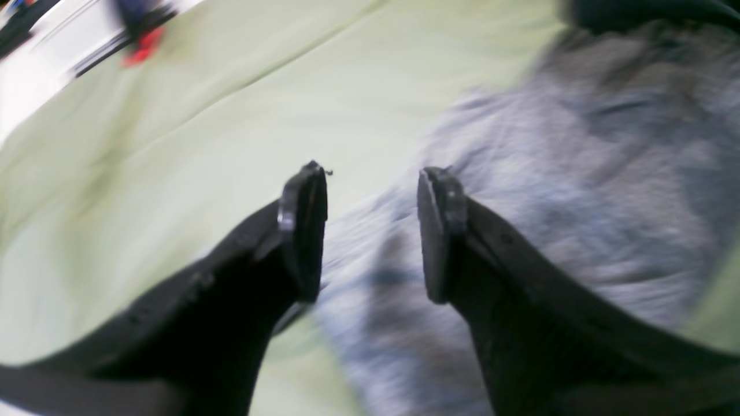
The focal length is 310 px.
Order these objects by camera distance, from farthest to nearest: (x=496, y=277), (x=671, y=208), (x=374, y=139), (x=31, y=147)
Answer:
1. (x=31, y=147)
2. (x=374, y=139)
3. (x=671, y=208)
4. (x=496, y=277)

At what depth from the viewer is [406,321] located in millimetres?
212

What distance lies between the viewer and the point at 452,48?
314 mm

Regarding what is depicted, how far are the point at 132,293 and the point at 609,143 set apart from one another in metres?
0.407

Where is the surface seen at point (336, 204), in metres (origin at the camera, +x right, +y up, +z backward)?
(-0.033, 0.005, -0.266)

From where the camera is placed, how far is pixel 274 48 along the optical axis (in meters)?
0.374

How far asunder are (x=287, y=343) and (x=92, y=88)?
1.522 ft

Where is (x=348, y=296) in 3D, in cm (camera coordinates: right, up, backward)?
(-2.0, -6.2, -23.0)

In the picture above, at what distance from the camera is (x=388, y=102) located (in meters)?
0.302

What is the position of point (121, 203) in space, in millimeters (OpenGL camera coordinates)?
(-261, 8, -319)

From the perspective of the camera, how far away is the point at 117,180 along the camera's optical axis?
0.335m

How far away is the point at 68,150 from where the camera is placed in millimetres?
377

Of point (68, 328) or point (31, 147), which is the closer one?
point (68, 328)

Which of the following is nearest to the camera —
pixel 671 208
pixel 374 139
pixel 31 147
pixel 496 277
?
pixel 496 277

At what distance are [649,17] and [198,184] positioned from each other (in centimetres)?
44.6

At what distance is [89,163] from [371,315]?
1.240ft

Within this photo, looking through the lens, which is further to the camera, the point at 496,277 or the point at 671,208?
the point at 671,208

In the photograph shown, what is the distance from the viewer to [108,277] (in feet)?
0.922

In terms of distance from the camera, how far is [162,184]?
31.9cm

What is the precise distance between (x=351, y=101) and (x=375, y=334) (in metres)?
0.217

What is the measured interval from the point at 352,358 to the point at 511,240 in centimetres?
17.0

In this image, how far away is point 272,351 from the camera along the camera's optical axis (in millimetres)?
226

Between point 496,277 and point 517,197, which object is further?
point 517,197
